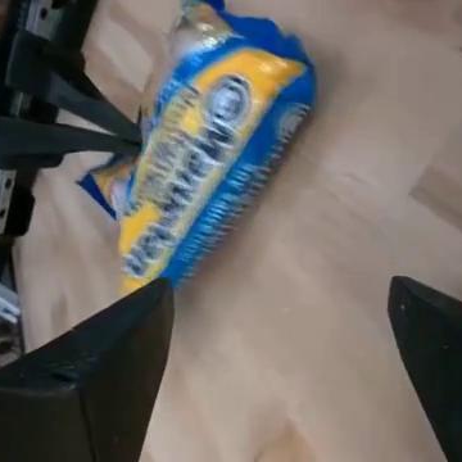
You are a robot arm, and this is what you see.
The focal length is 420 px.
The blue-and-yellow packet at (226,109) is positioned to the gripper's left.
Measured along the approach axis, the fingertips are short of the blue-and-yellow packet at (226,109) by 2.9 inches.
